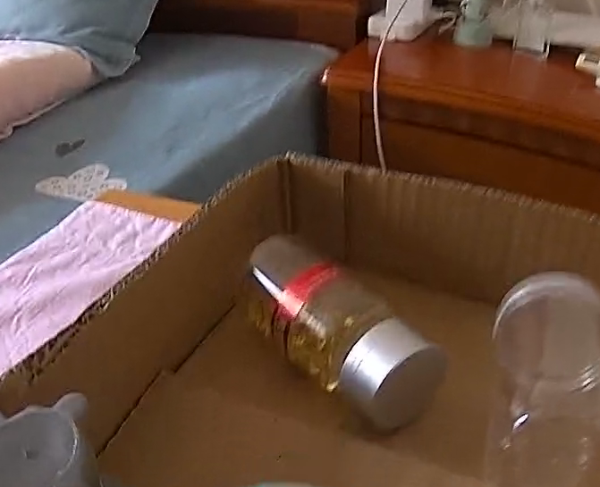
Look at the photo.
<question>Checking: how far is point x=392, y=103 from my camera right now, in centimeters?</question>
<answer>Roughly 83.1 centimeters from the viewpoint.</answer>
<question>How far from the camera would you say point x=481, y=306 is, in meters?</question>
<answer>Roughly 0.320 meters from the viewpoint.</answer>
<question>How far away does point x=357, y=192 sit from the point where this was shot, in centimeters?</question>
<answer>About 32.8 centimeters.</answer>
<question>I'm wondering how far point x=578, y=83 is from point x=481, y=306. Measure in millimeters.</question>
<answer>Roughly 643 millimeters.</answer>
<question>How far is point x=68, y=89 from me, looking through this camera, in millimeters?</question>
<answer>It's about 856 millimeters away.</answer>
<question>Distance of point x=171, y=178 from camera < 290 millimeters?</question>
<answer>nope</answer>
